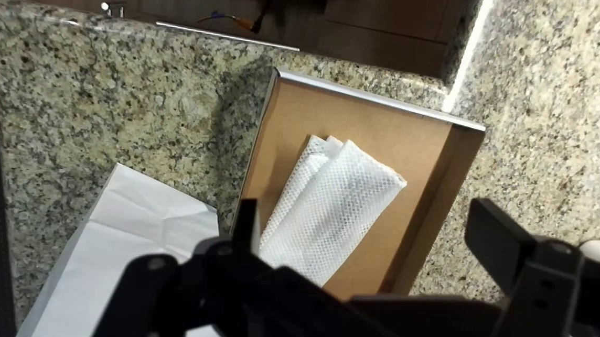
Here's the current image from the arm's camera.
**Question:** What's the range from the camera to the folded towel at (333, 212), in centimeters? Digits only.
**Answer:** 57.2

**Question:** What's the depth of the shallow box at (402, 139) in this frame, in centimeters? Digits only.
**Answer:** 58.1

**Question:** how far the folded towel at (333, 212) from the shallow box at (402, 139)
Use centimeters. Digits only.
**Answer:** 15.0

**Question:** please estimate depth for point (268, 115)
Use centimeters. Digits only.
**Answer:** 50.3

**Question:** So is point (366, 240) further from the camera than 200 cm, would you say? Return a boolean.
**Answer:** False

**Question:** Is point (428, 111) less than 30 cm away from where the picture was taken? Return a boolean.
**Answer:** False

